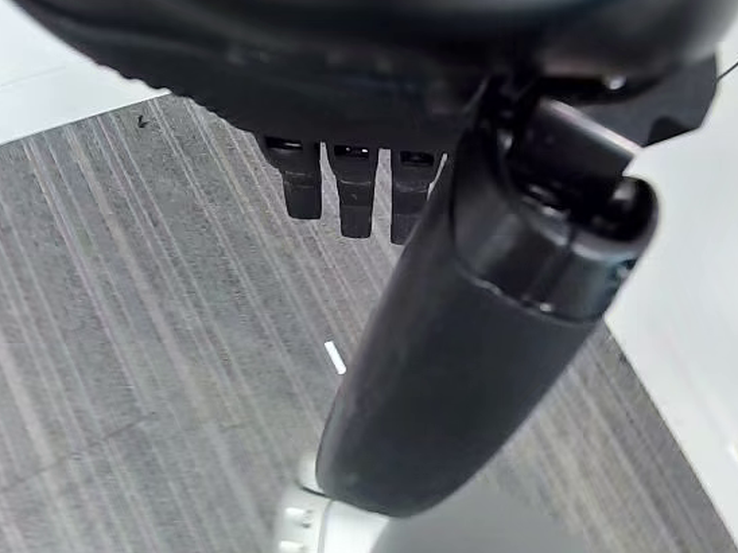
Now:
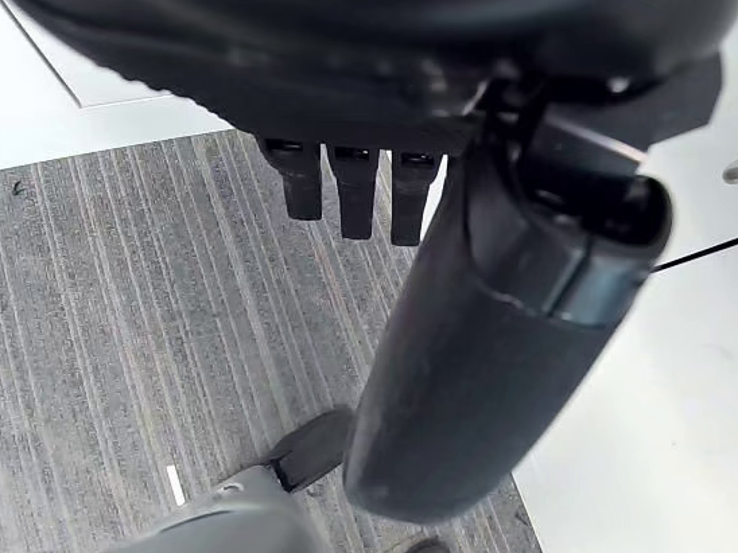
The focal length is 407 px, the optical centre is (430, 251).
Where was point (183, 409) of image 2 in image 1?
[331, 294]
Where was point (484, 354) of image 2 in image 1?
on the gripper
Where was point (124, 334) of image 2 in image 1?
[267, 236]
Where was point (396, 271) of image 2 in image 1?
hidden
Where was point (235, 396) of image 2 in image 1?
[371, 279]
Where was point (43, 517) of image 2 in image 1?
[230, 397]
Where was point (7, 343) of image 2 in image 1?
[166, 253]
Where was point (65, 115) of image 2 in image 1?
hidden
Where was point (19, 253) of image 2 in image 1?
[158, 177]
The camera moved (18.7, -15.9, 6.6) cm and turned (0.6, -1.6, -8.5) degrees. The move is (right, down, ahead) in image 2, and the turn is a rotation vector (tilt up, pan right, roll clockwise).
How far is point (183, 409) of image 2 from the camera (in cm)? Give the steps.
In image 1: (331, 294)
Lens distortion: small
Corrected for the turn = (331, 294) rotated by (-0.6, 1.6, 8.5) degrees = (337, 284)
Disparity in x = 337 - 183 = 154 px
Pixels from centre = 337 - 430 = -93 px
Depth = (focal length * move right - pixels from centre * move ahead) / disparity = (407 * 18.7 - (-93) * 6.6) / 154 = (7610.9 - (-613.8)) / 154 = 8224.7 / 154 = 53.4 cm
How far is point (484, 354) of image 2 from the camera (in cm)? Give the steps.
In image 1: it moves with the camera, so can't triangulate
Estimated depth: about 5.6 cm
